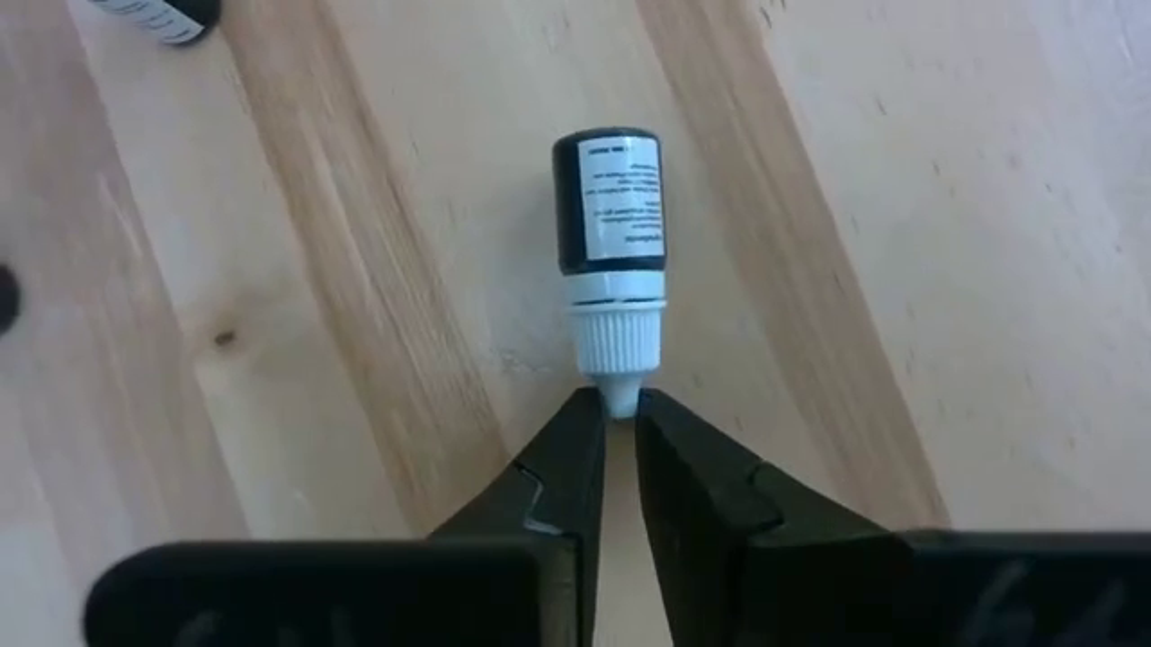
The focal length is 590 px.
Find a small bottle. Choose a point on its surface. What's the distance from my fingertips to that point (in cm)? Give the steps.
Where the fingertips would meet: at (629, 421), depth ≈ 10.9 cm
Small bottle: at (605, 159), depth ≈ 9.2 cm
Forward = object depth - fingertip depth = 9.2 - 10.9 = -1.7 cm
Right of the fingertips ≈ -0.5 cm
Down from the fingertips ≈ -4.4 cm
Straight-line distance = √(forward² + right² + down²) = √((-1.7)² + (-0.5)² + (-4.4)²) = 4.7 cm
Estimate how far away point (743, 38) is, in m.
0.110
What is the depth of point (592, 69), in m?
0.113
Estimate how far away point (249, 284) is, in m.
0.122
